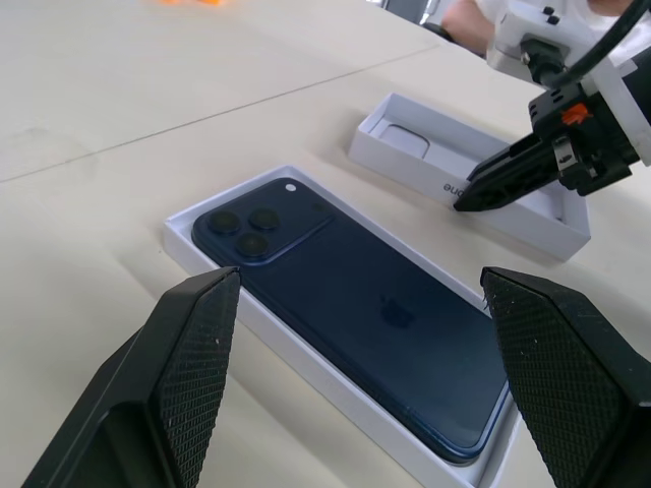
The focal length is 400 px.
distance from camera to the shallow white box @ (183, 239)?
18.6 centimeters.

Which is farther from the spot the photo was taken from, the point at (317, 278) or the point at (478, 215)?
The point at (478, 215).

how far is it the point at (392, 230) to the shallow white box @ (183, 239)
12.9 centimeters.

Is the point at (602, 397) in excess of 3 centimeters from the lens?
Yep.

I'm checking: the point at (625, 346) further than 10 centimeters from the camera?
Nope.

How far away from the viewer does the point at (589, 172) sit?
20.9 centimeters.

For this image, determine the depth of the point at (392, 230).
25.6 centimeters.

